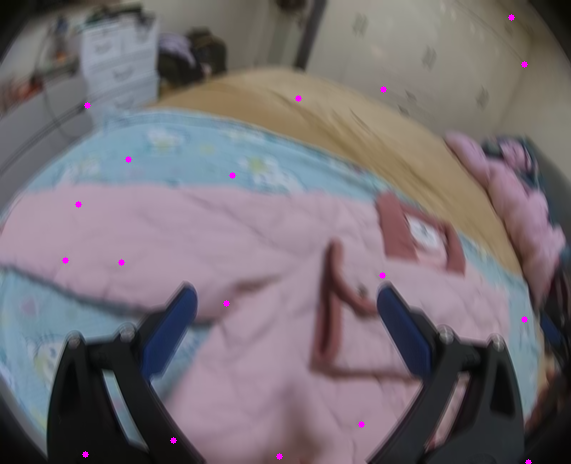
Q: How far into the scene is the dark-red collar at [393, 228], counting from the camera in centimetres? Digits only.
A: 32.0
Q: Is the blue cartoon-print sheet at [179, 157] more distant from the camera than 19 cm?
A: yes
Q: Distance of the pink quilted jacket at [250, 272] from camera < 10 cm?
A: no
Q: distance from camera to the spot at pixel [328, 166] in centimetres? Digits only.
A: 44.6
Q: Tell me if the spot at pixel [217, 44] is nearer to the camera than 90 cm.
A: no
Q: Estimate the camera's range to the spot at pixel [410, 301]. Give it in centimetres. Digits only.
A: 22.0
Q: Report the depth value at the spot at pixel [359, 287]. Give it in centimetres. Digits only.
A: 21.4
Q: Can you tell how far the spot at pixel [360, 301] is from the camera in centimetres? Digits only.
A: 19.9
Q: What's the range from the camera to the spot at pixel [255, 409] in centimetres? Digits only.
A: 13.7
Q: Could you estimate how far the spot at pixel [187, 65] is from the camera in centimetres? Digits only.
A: 108.5
